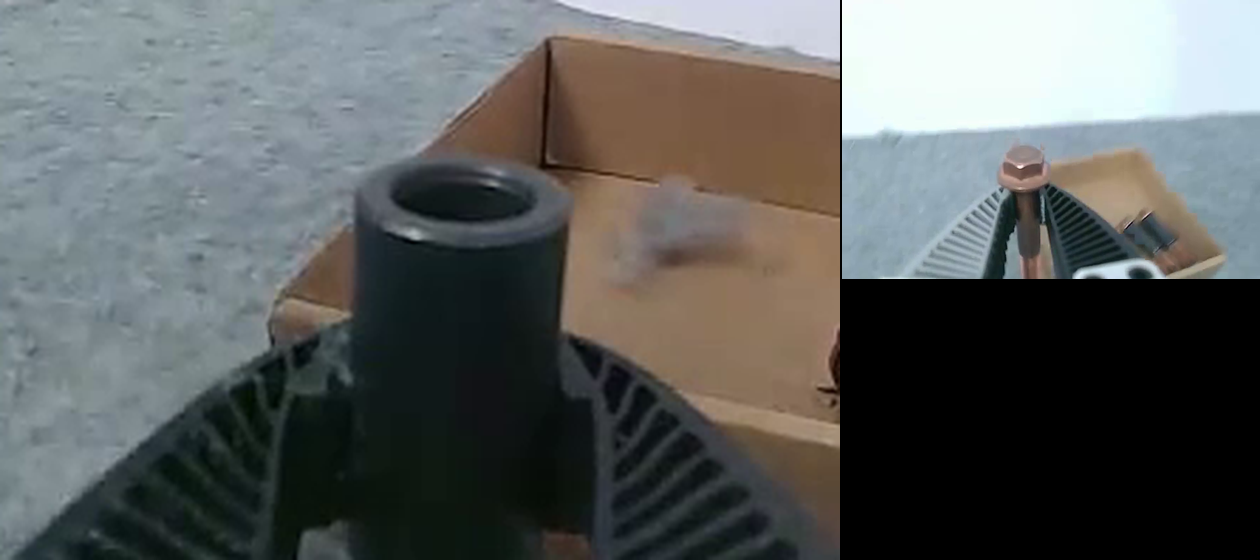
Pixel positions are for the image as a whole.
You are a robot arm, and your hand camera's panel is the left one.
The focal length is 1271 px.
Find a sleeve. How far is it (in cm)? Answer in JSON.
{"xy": [451, 354], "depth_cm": 10.6}
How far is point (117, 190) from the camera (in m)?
0.37
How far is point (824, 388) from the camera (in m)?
0.27
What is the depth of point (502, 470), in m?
0.11
